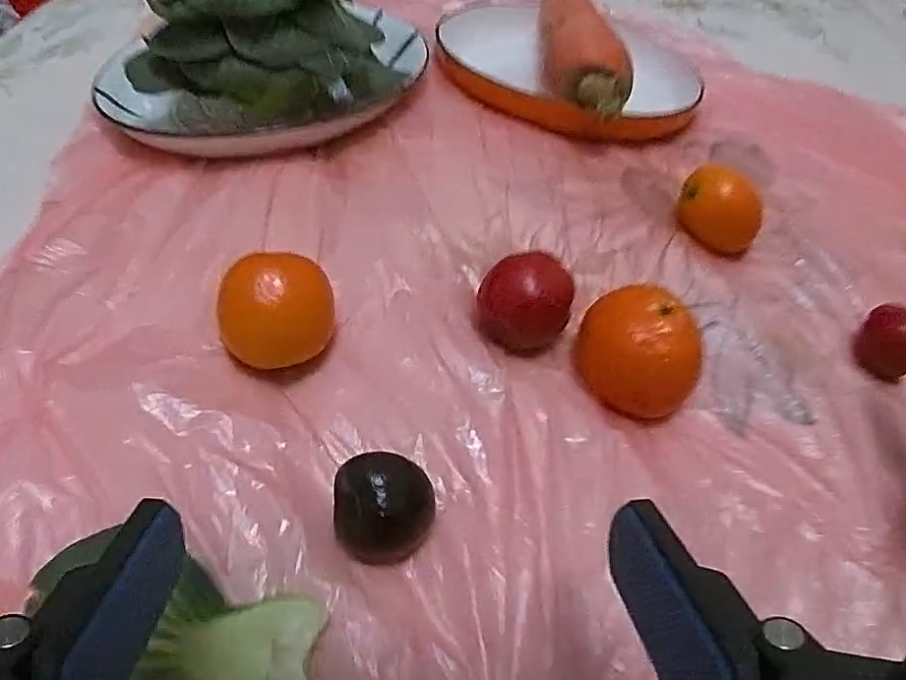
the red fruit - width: 0.03 m.
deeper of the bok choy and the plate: The plate.
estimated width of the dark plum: 0.03 m.
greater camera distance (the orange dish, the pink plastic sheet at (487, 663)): The orange dish.
